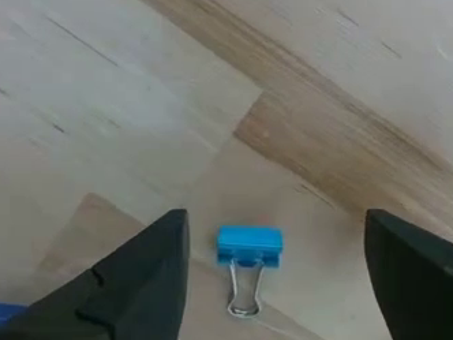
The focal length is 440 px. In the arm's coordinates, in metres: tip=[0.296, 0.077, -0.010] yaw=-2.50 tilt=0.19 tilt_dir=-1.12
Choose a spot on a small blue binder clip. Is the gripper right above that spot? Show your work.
Small blue binder clip: pixel (249, 245)
Going straight down, the gripper lands at: (288, 223)
Error right in the picture ≈ -0.010 m
Error up in the picture ≈ -0.004 m
Picture right, in the arm's axes = (cos(yaw), sin(yaw)) = (cos(-2.50), sin(-2.50)) = (-0.801, -0.598)
Picture up, in the arm's axes = (-sin(yaw), cos(yaw)) = (0.598, -0.801)
Move = error right × picture right + error up × picture up = -0.010 × (-0.801, -0.598) + (-0.004) × (0.598, -0.801) = (0.006, 0.009) m
New position = tip + move = (0.296, 0.077) + (0.006, 0.009) = (0.302, 0.086) m
Distance to move = √(0.006² + 0.009²) = 0.011 m
Lined up (within 0.02 m)? 0.011 < 0.02, so yes
